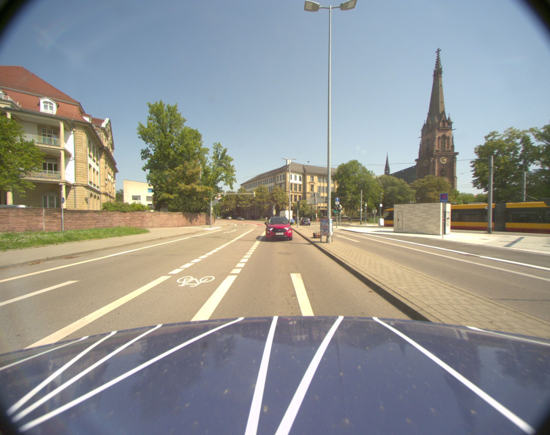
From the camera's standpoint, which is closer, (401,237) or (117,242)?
(117,242)

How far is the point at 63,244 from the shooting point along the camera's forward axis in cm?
1091

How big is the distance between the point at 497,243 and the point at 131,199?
93.0 m

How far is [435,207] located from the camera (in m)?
16.5

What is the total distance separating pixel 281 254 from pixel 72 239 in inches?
507

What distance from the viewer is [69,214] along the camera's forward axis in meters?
19.5

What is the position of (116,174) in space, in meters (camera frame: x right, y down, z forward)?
(-49.08, -13.97, 59.26)

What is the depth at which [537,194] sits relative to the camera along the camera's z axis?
37.7m

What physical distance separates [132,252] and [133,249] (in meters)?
0.98

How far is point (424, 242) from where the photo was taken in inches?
482

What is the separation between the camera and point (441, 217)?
16.3 m

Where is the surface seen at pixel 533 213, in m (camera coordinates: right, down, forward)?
(25.82, -0.62, 19.33)

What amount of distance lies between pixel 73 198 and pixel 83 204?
4.13 feet

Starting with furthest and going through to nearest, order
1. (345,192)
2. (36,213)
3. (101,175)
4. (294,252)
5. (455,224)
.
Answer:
1. (345,192)
2. (101,175)
3. (455,224)
4. (36,213)
5. (294,252)

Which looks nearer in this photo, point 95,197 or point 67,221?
point 67,221

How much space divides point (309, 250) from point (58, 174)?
4321 centimetres

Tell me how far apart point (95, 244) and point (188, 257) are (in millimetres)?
7991

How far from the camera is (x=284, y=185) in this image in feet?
252

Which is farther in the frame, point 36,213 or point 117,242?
point 36,213

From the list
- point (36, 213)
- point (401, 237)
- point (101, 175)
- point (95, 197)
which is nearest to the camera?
point (401, 237)

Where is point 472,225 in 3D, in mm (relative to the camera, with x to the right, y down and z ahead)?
(23284, 660, 22925)

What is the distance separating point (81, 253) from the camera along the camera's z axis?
30.2 ft

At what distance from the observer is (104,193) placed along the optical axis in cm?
3872
